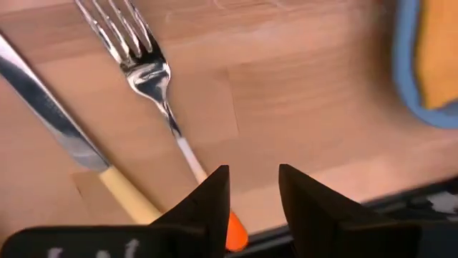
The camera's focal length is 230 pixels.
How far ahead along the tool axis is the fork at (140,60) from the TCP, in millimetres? 48 millimetres from the fingertips.
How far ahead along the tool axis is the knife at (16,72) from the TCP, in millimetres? 36 millimetres from the fingertips.
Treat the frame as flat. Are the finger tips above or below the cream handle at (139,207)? In the frame, the finger tips are above the cream handle at (139,207).
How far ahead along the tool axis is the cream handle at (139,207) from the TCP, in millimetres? 49 millimetres from the fingertips.
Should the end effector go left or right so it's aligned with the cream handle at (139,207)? The answer is left.
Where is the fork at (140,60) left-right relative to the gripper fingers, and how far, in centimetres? Roughly 6.5 centimetres left for the fork at (140,60).
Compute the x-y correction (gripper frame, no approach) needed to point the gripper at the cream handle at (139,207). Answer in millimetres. Go 81 millimetres left and 60 millimetres down.
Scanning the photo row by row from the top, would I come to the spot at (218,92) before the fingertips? Yes.
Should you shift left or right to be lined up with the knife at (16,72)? Going by the photo, left.
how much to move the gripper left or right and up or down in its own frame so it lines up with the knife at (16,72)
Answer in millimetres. It's 131 millimetres left and 42 millimetres up.
